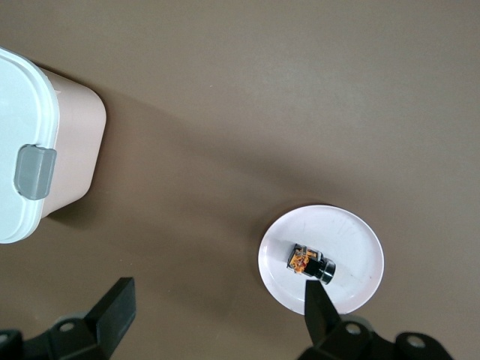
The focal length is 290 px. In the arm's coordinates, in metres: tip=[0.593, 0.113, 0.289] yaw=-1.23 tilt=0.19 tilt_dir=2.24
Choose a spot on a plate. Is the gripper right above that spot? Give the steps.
Plate: at (328, 229)
Where the gripper would land: (267, 186)
Error right in the picture ≈ 0.094 m
Error up in the picture ≈ -0.064 m
Picture right, in the arm's axes = (cos(yaw), sin(yaw)) = (cos(-1.23), sin(-1.23)) = (0.334, -0.942)
Picture up, in the arm's axes = (-sin(yaw), cos(yaw)) = (0.942, 0.334)
Move = error right × picture right + error up × picture up = 0.094 × (0.334, -0.942) + (-0.064) × (0.942, 0.334) = (-0.029, -0.110) m
Target = tip + move = (0.593, 0.113) + (-0.029, -0.110) = (0.564, 0.003) m
Distance to move = √((-0.029)² + (-0.110)²) = 0.114 m
Lined up (within 0.02 m)? 0.114 ≥ 0.02, so no
